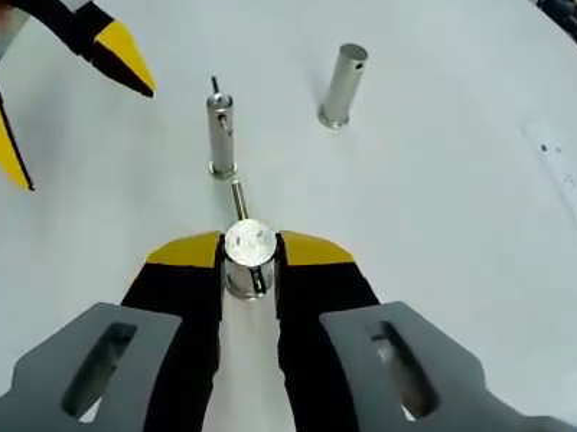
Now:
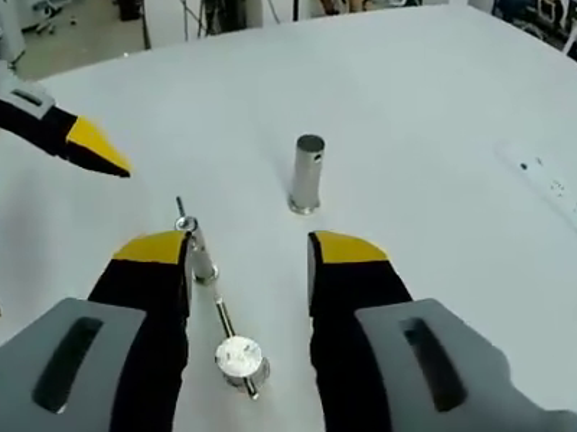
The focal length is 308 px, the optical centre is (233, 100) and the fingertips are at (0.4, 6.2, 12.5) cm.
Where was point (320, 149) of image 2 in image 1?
[363, 59]
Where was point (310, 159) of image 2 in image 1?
[352, 66]
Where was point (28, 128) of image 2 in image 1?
[58, 22]
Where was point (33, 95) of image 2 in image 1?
out of view
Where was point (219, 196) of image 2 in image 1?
[251, 97]
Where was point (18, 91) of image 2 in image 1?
out of view
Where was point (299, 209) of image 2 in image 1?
[328, 122]
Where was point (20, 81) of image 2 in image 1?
out of view
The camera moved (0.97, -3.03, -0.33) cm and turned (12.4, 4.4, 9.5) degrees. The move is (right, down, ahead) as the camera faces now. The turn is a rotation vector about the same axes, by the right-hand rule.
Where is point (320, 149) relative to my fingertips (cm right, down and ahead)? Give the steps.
In image 1: (363, 59)
Lens distortion: too large to triangulate
Estimated depth: about 19.7 cm
Right of the camera: about 5.8 cm
Down from the camera: about 3.3 cm
Offset = (right, down, depth) - fingertips = (5.8, 3.3, 19.7) - (0.4, 6.2, 12.5) = (5.4, -2.9, 7.2) cm
Would closing now pinch that exact spot? no
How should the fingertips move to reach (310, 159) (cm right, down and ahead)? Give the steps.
In image 1: (352, 66)
Lens distortion: too large to triangulate
Estimated depth: about 19.8 cm
Right of the camera: about 5.1 cm
Down from the camera: about 3.9 cm
Offset = (right, down, depth) - fingertips = (5.1, 3.9, 19.8) - (0.4, 6.2, 12.5) = (4.7, -2.3, 7.3) cm
Would closing now pinch that exact spot? no
